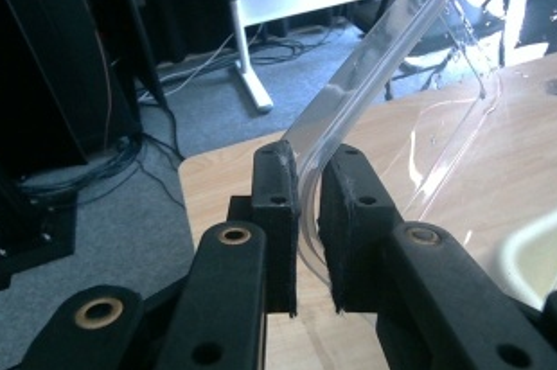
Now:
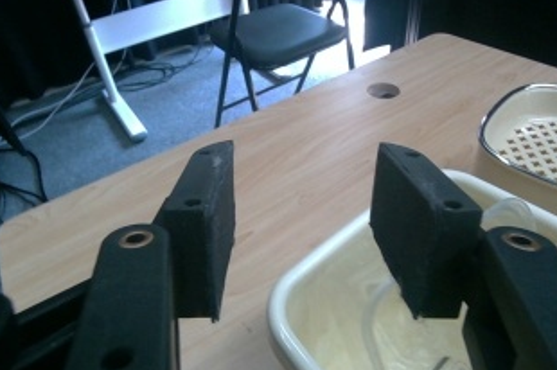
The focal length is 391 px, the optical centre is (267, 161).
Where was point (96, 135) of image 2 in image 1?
[225, 102]
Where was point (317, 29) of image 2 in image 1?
[470, 18]
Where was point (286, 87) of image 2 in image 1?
[415, 77]
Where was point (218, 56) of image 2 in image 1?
[348, 39]
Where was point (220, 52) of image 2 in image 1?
[351, 36]
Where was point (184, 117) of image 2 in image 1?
[308, 96]
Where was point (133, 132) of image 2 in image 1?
[260, 103]
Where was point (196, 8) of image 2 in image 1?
out of view
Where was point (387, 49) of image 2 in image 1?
[544, 47]
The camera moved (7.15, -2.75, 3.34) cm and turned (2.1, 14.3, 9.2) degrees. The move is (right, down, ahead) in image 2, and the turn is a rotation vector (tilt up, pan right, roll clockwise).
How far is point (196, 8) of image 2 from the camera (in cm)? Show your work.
Match in image 1: out of view, so can't triangulate
Depth ~ 179.9 cm
